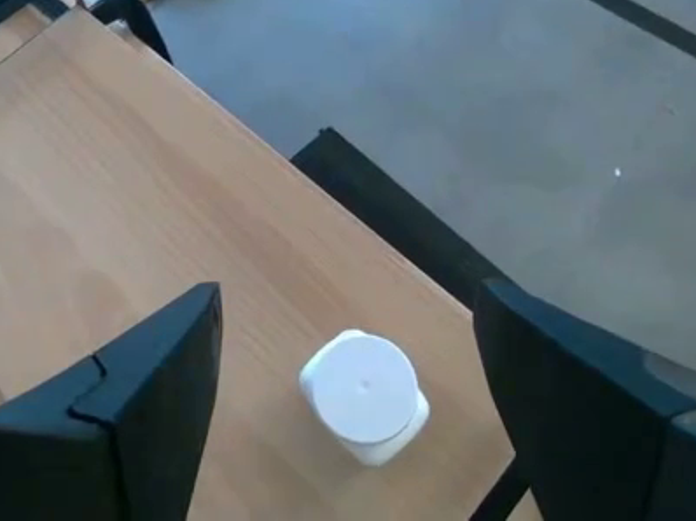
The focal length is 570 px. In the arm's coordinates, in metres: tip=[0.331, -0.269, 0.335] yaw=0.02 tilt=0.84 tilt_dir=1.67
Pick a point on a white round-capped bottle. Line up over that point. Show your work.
White round-capped bottle: pixel (364, 395)
Spot straight below the gripper: (359, 395)
Error right in the image ≈ 0.002 m
Error up in the image ≈ 0.000 m
Image right, in the arm's axes = (cos(yaw), sin(yaw)) = (cos(0.02), sin(0.02)) = (1.000, 0.020)
Image up, in the arm's axes = (-sin(yaw), cos(yaw)) = (-0.020, 1.000)
Move = error right × image right + error up × image up = 0.002 × (1.000, 0.020) + 0.000 × (-0.020, 1.000) = (0.002, 0.000) m
New position = tip + move = (0.331, -0.269) + (0.002, 0.000) = (0.333, -0.269) m
Length of the move = √(0.002² + 0.000²) = 0.002 m
Lined up before moving (within 0.02 m)? 0.002 < 0.02, so yes
